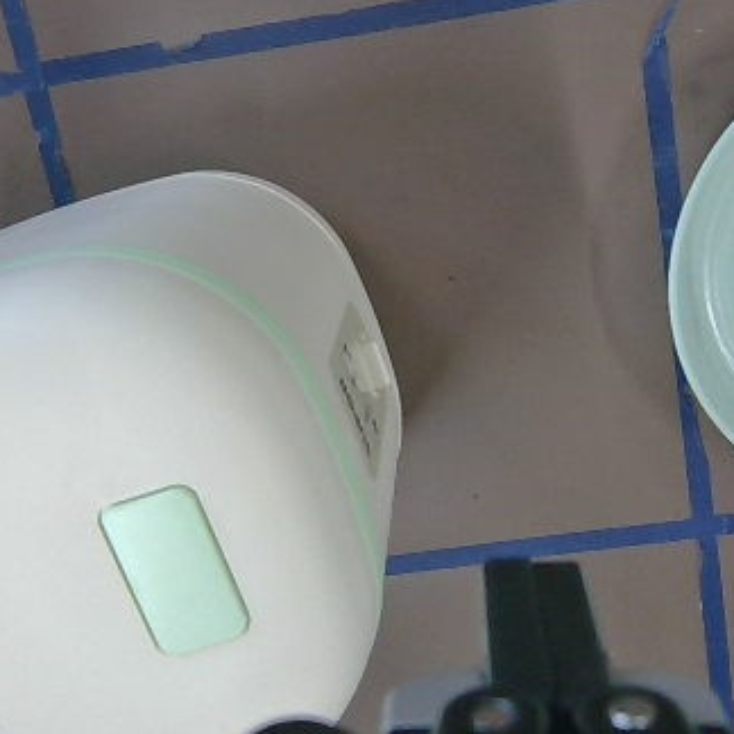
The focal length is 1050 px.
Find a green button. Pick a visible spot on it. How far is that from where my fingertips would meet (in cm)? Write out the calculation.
Where the fingertips would meet: at (533, 633), depth: about 16.0 cm
Green button: at (159, 531), depth: about 26.0 cm
Forward = object depth - fingertip depth = 26.0 - 16.0 = 10.0 cm
Right of the fingertips: about -8.6 cm
Down from the fingertips: about 1.2 cm
Straight-line distance = sqrt(forward^2 + right^2 + down^2) = sqrt(10.0^2 + (-8.6)^2 + 1.2^2) = 13.2 cm
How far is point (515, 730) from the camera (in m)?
0.11
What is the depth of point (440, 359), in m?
0.44
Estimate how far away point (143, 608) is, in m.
0.27
